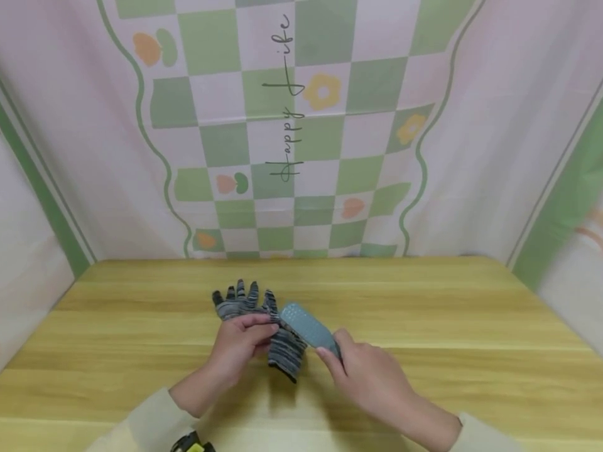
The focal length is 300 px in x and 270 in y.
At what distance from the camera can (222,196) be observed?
2.005 feet

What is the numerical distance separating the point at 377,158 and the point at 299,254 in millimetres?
314

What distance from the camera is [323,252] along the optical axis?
0.763 meters

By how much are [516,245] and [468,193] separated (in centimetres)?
18.5

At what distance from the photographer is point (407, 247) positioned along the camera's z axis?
77.2 cm

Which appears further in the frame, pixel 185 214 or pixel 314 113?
pixel 185 214

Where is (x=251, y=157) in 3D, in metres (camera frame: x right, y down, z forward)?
(-0.095, -0.145, 0.565)

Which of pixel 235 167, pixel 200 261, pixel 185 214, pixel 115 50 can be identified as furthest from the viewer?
pixel 200 261

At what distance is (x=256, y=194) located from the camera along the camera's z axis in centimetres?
61.7

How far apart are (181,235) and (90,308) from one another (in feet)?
0.851

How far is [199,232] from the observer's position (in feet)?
2.263

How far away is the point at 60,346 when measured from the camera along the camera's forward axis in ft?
1.630

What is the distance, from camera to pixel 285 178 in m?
0.597

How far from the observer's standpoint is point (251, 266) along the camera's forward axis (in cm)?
72.5

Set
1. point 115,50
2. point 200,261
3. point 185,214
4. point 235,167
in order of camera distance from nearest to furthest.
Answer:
point 115,50 → point 235,167 → point 185,214 → point 200,261

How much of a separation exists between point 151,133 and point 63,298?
1.503ft

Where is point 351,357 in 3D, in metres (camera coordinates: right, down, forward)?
(0.060, 0.179, 0.381)

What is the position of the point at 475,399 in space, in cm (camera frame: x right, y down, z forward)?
(25.3, 28.4, 49.0)

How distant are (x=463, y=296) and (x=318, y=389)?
384 mm

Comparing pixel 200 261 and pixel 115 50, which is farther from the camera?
pixel 200 261

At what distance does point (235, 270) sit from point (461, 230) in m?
0.521

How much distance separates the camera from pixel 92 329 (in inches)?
21.21

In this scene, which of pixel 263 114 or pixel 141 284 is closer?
pixel 263 114
